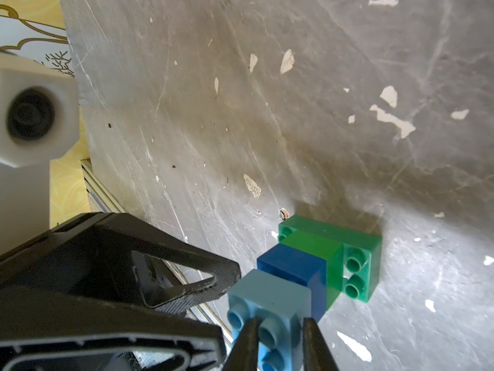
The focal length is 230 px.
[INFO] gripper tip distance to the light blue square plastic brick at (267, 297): 0.6 in
